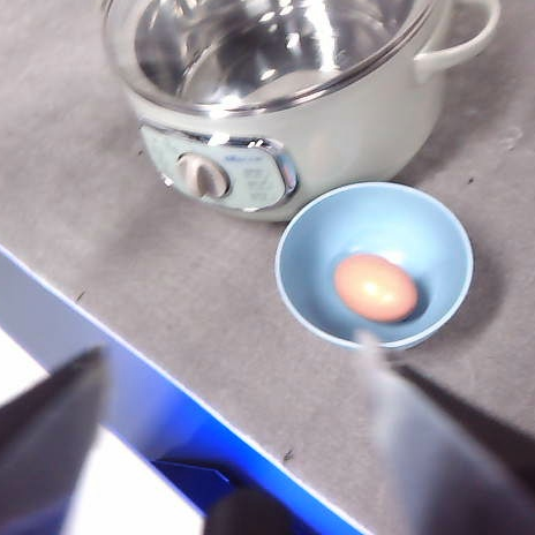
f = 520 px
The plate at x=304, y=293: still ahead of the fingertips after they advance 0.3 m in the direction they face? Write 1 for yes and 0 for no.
0
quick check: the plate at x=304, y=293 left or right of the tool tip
right
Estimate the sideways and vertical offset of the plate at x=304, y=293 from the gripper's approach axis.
right 0.047 m, down 0.082 m
